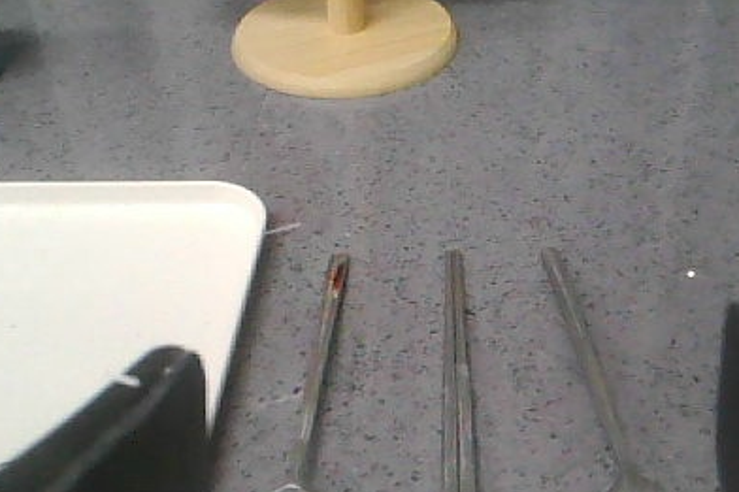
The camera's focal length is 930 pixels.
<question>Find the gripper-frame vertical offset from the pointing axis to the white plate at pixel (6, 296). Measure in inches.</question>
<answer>5.4 inches down</answer>
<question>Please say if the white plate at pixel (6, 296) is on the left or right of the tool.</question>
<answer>left</answer>
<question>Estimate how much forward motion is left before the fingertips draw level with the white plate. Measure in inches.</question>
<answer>10.6 inches</answer>
